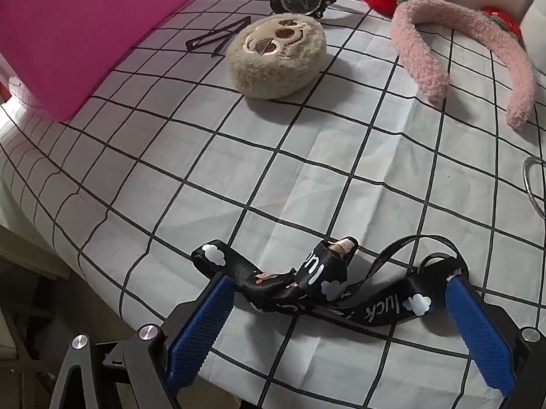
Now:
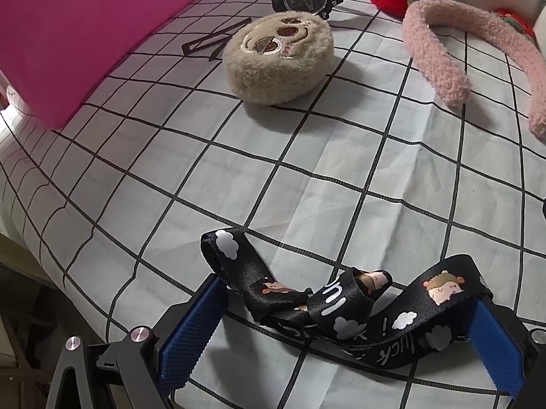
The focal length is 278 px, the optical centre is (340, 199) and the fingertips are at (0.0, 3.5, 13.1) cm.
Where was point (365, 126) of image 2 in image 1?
[353, 119]
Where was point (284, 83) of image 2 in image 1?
[282, 80]
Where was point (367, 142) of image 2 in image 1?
[354, 133]
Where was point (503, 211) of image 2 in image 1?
[476, 195]
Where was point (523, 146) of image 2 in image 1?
[499, 137]
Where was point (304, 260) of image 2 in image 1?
[298, 233]
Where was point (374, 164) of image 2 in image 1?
[360, 152]
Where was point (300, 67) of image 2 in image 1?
[296, 66]
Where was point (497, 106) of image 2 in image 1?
[477, 100]
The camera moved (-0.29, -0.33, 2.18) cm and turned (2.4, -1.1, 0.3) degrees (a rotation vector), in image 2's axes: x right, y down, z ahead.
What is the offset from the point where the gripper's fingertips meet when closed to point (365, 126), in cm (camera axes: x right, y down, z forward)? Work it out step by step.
In image 1: (353, 119)
Lens distortion: small
With the camera's turn undone = (353, 119) rotated by (-2.4, 1.1, -0.3) degrees = (358, 131)
Parallax in x = 358 - 365 = -7 px, too small to triangulate
Depth by eye: about 15.6 cm
Right of the camera = (x - centre x) * depth / focal length = (365 - 340) * 15.6 / 278 = 1.4 cm
Down from the camera = (y - centre y) * depth / focal length = (126 - 199) * 15.6 / 278 = -4.1 cm
From the fingertips = (right, down, depth) - fingertips = (1.4, -4.1, 15.6) - (0.0, 3.5, 13.1) = (1.4, -7.6, 2.5) cm
Between the fingers? no
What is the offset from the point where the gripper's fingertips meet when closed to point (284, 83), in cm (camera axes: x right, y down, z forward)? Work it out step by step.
In image 1: (282, 80)
Lens distortion: too large to triangulate
Depth by eye: about 14.0 cm
Right of the camera: about -3.0 cm
Down from the camera: about -6.4 cm
From the fingertips = (right, down, depth) - fingertips = (-3.0, -6.4, 14.0) - (0.0, 3.5, 13.1) = (-3.0, -9.9, 0.9) cm
Between the fingers? no
